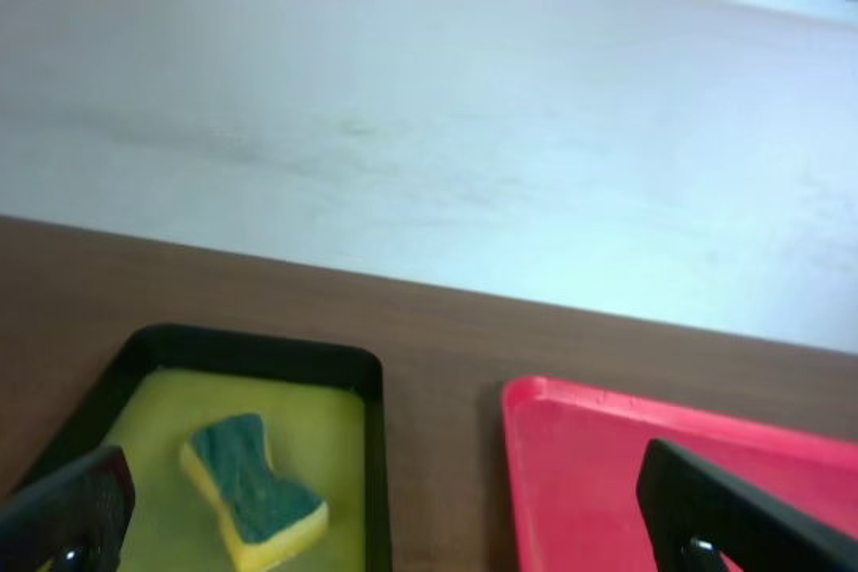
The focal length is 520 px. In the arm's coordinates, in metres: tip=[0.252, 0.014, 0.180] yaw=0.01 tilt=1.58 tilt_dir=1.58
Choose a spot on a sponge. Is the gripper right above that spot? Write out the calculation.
Sponge: pixel (272, 514)
Going straight down, the gripper lands: below the picture
Error right in the picture ≈ -0.032 m
Error up in the picture ≈ 0.121 m
Picture right, in the arm's axes = (cos(yaw), sin(yaw)) = (cos(0.01), sin(0.01)) = (1.000, 0.010)
Picture up, in the arm's axes = (-sin(yaw), cos(yaw)) = (-0.010, 1.000)
Move = error right · picture right + error up · picture up = -0.032 · (1.000, 0.010) + 0.121 · (-0.010, 1.000) = (-0.033, 0.121) m
Target = tip + move = (0.252, 0.014) + (-0.033, 0.121) = (0.219, 0.135) m
Distance to move = √((-0.033)² + 0.121²) = 0.125 m
Lined up (within 0.02 m)? 0.125 ≥ 0.02, so no
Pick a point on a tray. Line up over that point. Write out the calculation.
Tray: pixel (580, 428)
Going straight down, the gripper lands: below the picture
Error right in the picture ≈ 0.202 m
Error up in the picture ≈ 0.268 m
Picture right, in the arm's axes = (cos(yaw), sin(yaw)) = (cos(0.01), sin(0.01)) = (1.000, 0.010)
Picture up, in the arm's axes = (-sin(yaw), cos(yaw)) = (-0.010, 1.000)
Move = error right · picture right + error up · picture up = 0.202 · (1.000, 0.010) + 0.268 · (-0.010, 1.000) = (0.199, 0.270) m
Target = tip + move = (0.252, 0.014) + (0.199, 0.270) = (0.451, 0.284) m
Distance to move = √(0.199² + 0.270²) = 0.335 m
Lined up already (within 0.02 m)? 0.335 ≥ 0.02, so no
